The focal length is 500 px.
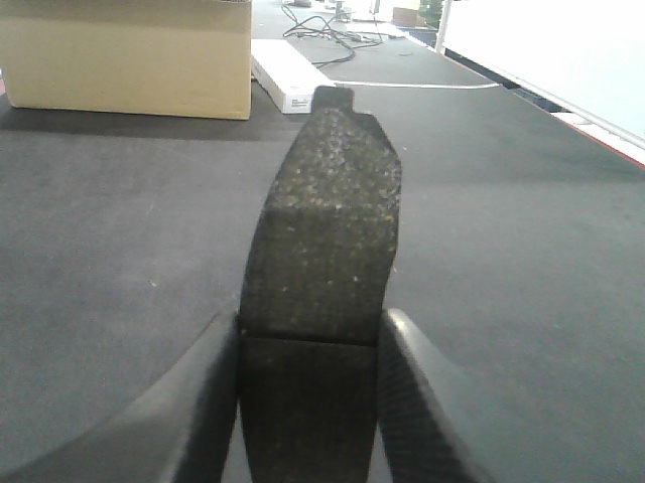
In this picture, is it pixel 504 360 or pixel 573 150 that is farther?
pixel 573 150

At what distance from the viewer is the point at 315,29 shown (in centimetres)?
195.7

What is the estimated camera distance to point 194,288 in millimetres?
529

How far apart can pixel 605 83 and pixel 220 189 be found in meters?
0.920

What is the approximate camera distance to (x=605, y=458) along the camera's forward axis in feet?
1.279

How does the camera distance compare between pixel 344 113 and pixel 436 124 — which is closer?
pixel 344 113

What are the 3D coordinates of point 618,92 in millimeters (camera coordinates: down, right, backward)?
(-275, 665, -1081)

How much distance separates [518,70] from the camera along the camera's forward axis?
1.454 m

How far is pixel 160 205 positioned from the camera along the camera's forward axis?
0.678 m

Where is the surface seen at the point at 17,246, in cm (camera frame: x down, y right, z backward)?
(3.1, -33.2, -56.9)

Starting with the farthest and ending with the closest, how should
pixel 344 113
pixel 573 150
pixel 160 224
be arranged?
pixel 573 150, pixel 160 224, pixel 344 113

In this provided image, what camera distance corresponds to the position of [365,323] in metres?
0.116

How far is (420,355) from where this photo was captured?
0.096 metres

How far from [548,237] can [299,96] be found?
584 millimetres

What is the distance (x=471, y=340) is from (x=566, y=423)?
0.107 metres

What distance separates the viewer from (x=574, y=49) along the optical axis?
1.221 m

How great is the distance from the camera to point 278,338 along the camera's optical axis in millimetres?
115

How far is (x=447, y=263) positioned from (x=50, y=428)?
446 millimetres

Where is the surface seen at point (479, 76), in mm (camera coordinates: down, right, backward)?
(-433, 514, -1521)

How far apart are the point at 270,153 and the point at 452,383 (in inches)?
31.49

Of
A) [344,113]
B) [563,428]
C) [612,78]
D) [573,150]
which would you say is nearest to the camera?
[344,113]

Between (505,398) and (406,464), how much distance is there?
390mm

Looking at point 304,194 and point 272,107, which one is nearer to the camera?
point 304,194
